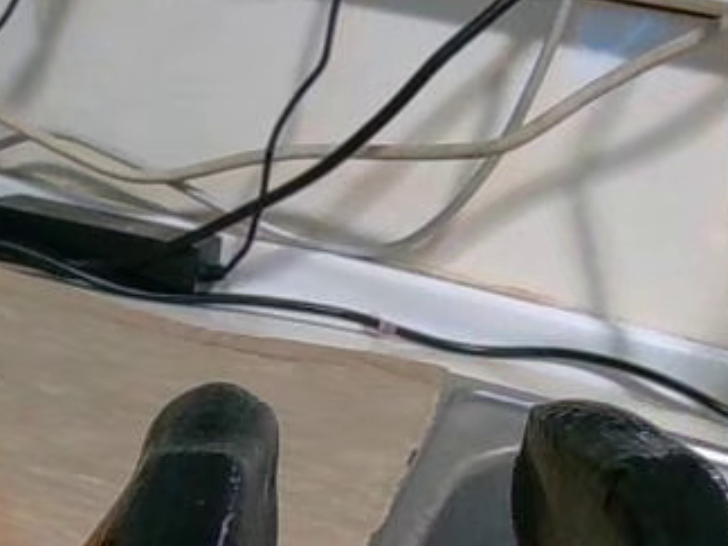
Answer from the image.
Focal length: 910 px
Question: At what distance from the camera does the spot at pixel (x=207, y=490) appear?
[A] 73 millimeters [B] 43 millimeters
Answer: A

Question: Does the camera see the spot at pixel (x=268, y=358) at a greater distance than the spot at pixel (x=32, y=385)?
[A] Yes [B] No
Answer: A

Question: I'm trying to figure out if the spot at pixel (x=23, y=383) or the spot at pixel (x=133, y=335) is closer to the camera. Which?
[A] the spot at pixel (x=23, y=383) [B] the spot at pixel (x=133, y=335)
Answer: A

Question: How far away does the spot at pixel (x=356, y=434) sit from the point where this was shot?
[A] 338 millimeters [B] 1620 millimeters [C] 740 millimeters
Answer: A

Question: How much is the distance from the spot at pixel (x=207, y=490) to the spot at pixel (x=621, y=479)?
[A] 35 millimeters [B] 65 millimeters [C] 121 millimeters [D] 225 millimeters
Answer: A

Question: Estimate the camera's range to the spot at pixel (x=621, y=479).
[A] 48 millimeters [B] 19 millimeters [C] 76 millimeters [D] 30 millimeters
Answer: C

